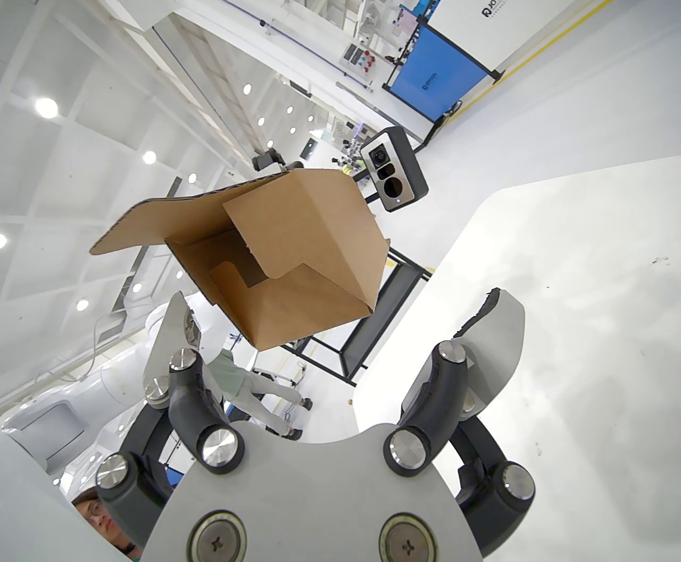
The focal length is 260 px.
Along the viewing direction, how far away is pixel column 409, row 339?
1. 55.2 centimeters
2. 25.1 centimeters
1
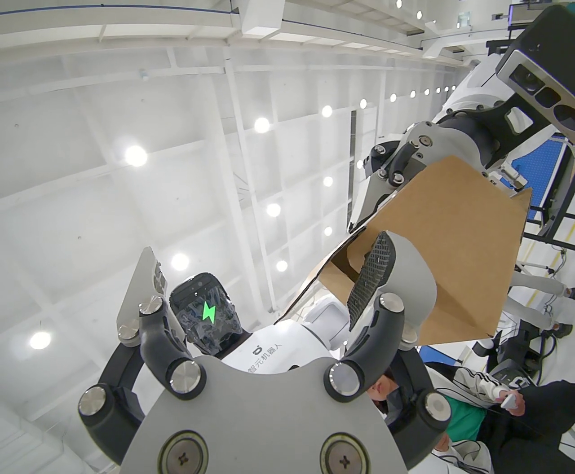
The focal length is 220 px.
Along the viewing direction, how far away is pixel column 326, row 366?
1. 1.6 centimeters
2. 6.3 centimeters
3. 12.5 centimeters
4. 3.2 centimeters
2
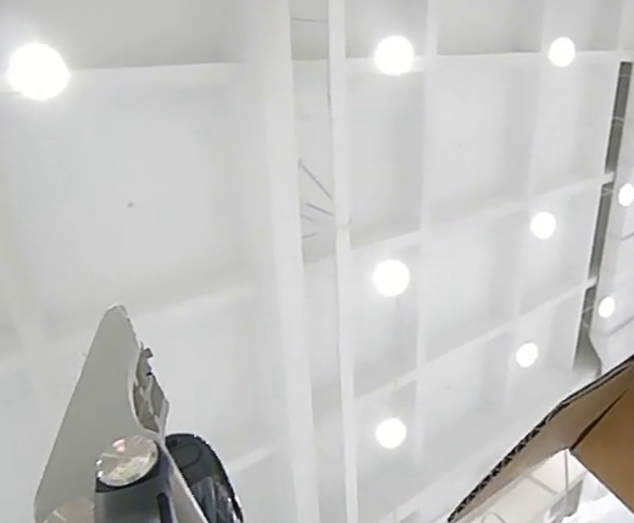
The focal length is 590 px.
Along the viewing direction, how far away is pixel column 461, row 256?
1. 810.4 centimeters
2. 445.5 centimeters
2
